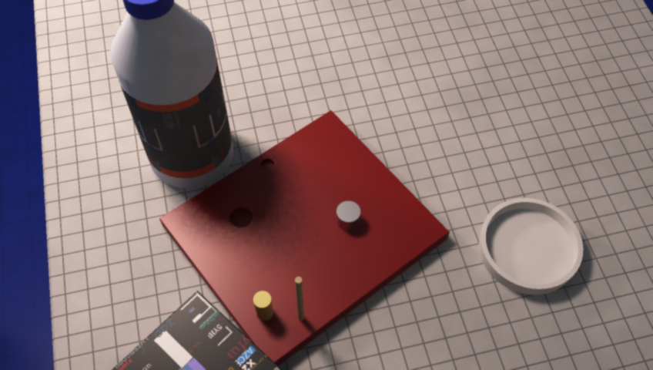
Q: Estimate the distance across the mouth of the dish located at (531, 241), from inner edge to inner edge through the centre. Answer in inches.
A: 2.6 in
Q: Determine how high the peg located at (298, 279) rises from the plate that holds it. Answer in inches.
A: 2.5 in
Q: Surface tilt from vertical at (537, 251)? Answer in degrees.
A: 90°
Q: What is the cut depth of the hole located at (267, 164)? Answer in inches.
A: 0.2 in
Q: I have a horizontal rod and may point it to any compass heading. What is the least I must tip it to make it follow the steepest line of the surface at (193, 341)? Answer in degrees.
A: 0°
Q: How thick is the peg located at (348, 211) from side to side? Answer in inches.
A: 0.7 in
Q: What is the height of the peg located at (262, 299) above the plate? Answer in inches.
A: 0.9 in
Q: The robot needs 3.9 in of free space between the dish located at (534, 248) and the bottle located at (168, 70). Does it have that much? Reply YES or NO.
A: YES
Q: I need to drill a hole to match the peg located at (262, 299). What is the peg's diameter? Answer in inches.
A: 0.5 in
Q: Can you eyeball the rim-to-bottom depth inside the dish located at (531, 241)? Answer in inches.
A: 0.4 in
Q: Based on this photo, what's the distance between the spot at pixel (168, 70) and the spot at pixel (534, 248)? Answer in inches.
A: 11.4 in
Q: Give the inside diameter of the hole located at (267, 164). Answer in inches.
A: 0.4 in
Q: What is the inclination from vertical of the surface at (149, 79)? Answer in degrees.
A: 30°
